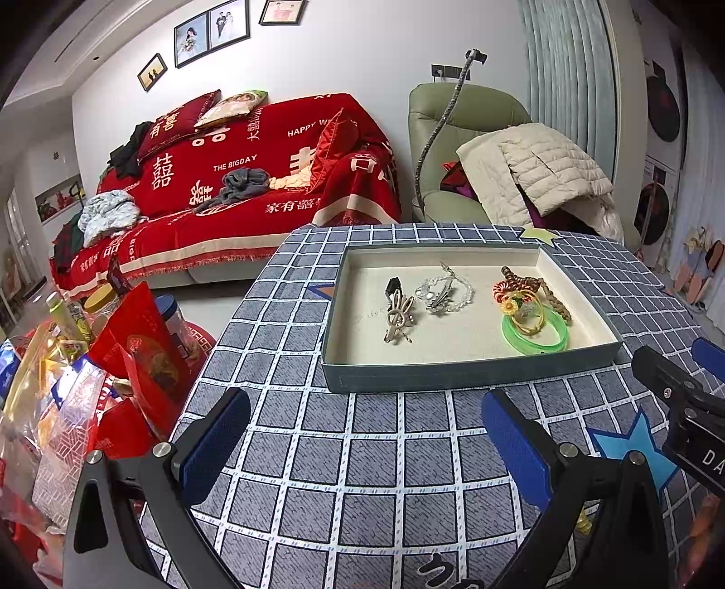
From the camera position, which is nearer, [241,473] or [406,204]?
[241,473]

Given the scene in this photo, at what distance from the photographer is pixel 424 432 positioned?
7.51 inches

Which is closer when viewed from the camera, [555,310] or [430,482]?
[430,482]

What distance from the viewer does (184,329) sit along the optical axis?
506mm

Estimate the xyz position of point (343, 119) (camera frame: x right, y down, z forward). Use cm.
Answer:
(-9.3, -78.9, 96.4)

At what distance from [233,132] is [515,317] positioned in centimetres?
181.7

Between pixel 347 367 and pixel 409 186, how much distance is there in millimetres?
1675

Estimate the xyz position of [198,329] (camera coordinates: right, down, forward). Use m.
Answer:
(-0.425, 0.048, 0.621)

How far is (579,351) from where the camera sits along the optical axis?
19.1 cm

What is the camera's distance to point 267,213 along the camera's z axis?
104.1 centimetres

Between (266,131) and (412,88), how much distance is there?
941 mm

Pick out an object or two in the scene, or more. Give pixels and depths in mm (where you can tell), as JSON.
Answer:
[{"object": "clear bead bracelet", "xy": [442, 290]}, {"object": "white jacket", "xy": [521, 172], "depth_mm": 635}, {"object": "grey-blue tray", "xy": [467, 374], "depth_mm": 206}, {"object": "brown braided band", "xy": [551, 295]}, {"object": "beige hair clip", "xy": [398, 313], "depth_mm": 280}, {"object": "red sofa", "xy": [236, 181], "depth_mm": 1193}]

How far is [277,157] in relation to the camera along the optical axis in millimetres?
1385

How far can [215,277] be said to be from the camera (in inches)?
48.45

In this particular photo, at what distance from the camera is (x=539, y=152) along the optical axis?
1.991 ft

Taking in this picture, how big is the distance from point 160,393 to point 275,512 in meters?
0.322

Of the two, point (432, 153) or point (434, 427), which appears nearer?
point (434, 427)

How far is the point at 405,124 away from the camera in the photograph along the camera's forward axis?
145.1 centimetres
